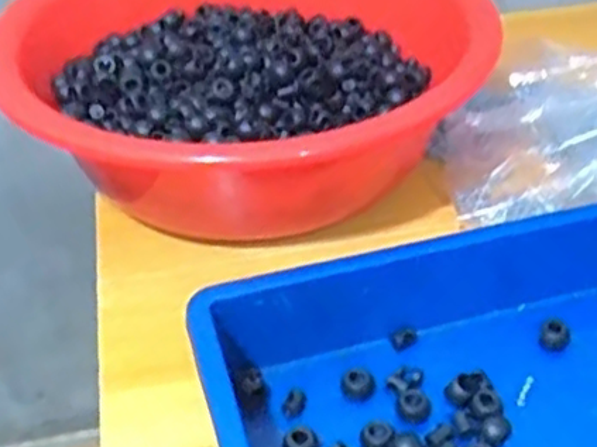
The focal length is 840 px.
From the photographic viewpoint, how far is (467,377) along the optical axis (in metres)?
0.443

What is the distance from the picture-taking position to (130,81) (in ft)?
1.897

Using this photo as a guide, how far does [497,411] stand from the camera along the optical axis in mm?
427

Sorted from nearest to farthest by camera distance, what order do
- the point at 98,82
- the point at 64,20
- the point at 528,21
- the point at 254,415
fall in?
the point at 254,415 → the point at 98,82 → the point at 64,20 → the point at 528,21

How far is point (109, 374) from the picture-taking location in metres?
0.477

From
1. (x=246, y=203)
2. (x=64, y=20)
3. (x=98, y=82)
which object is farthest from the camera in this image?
(x=64, y=20)

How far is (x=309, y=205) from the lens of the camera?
52.1cm

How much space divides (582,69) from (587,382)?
0.265 meters

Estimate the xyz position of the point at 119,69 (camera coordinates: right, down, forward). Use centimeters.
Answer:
(-12.3, -10.6, 59.0)

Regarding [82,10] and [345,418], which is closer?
[345,418]

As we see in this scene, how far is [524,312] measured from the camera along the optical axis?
1.627 feet

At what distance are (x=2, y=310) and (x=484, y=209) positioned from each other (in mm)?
603

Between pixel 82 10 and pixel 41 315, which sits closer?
pixel 82 10

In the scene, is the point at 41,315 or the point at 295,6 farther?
the point at 41,315

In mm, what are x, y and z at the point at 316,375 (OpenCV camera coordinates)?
(10, 85, 463)

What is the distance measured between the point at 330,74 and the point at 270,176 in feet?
0.443

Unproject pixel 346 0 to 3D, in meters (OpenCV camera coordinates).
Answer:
(0.039, -0.180, 0.681)

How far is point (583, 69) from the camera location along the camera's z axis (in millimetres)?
615

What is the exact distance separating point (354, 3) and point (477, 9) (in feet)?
0.433

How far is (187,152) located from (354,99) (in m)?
0.157

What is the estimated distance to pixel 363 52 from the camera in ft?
2.066

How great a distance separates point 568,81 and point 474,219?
0.152 metres

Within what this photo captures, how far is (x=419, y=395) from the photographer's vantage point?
432 millimetres
